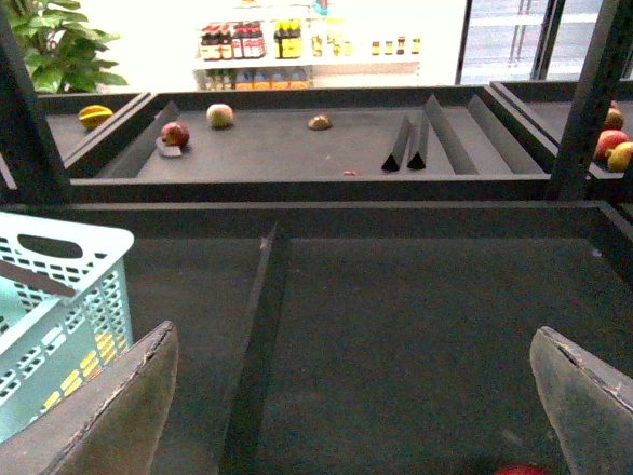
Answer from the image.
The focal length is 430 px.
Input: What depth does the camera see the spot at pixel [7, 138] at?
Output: approx. 816 millimetres
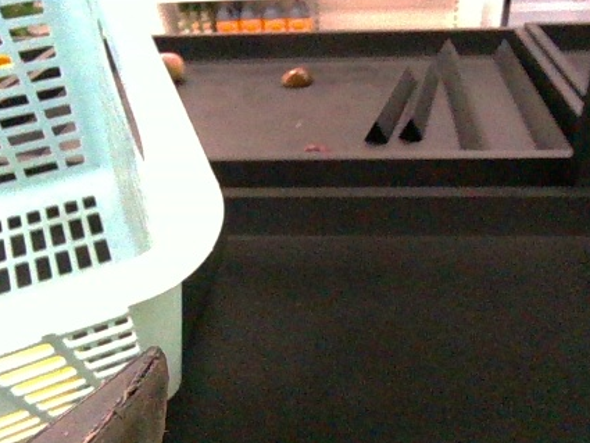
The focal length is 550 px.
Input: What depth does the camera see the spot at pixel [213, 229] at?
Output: approx. 197 millimetres
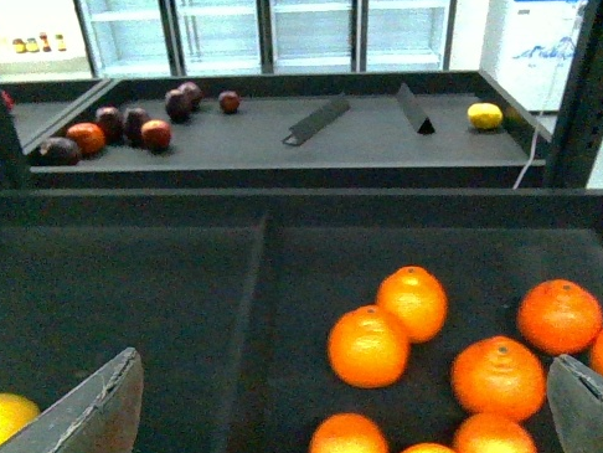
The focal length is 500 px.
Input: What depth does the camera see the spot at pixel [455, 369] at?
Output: approx. 542 millimetres
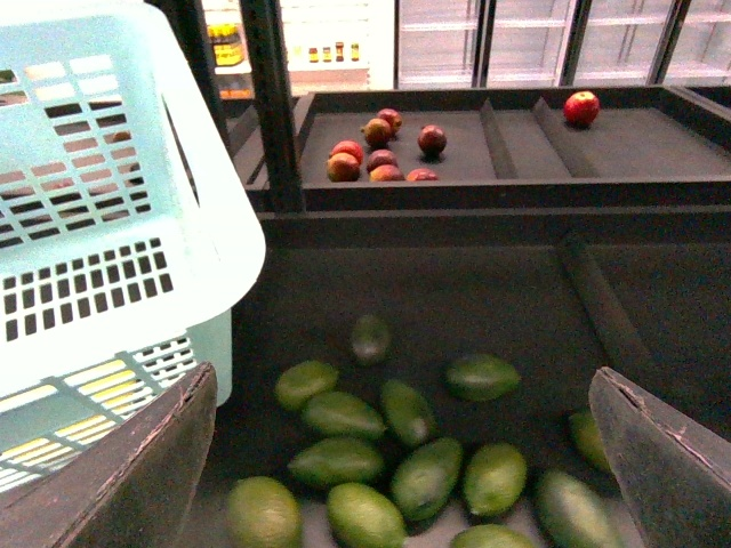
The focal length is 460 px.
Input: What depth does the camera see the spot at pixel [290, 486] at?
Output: approx. 478 millimetres
